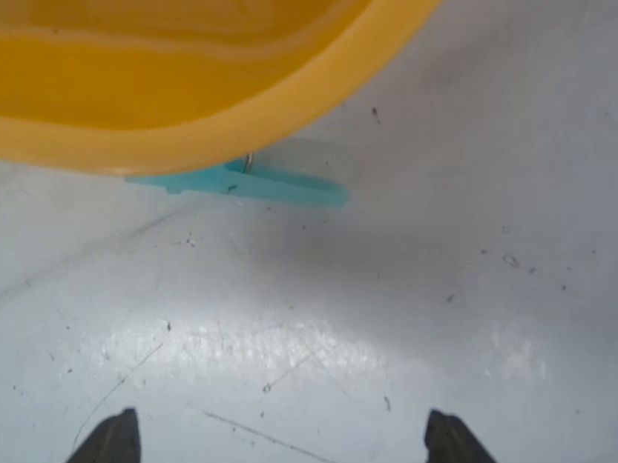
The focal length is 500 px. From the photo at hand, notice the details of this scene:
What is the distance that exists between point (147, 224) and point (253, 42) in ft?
0.183

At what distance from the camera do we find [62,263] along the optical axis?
0.146 metres

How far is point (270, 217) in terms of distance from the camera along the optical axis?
13.2cm

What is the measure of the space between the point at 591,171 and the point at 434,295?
1.78 inches

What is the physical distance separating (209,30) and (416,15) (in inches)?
2.94

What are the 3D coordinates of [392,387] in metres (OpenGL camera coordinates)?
(0.021, -0.037, -0.138)

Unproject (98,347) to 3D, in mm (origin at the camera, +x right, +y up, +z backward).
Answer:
(-63, -31, -151)

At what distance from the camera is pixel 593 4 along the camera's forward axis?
0.350 ft

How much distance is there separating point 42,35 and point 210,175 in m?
0.059

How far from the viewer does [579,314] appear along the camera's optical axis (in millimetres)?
125

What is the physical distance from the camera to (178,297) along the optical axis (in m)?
0.142

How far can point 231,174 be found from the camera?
0.410 feet

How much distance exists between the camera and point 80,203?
14.0 cm

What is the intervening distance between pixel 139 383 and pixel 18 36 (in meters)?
0.098

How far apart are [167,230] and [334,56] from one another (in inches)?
3.53

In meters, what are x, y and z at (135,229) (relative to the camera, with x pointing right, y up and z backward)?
(-0.049, 0.001, -0.139)

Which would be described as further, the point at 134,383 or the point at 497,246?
the point at 134,383

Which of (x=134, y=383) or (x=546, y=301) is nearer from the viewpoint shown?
(x=546, y=301)

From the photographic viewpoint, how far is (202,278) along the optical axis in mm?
139

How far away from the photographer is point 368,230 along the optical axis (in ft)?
0.420
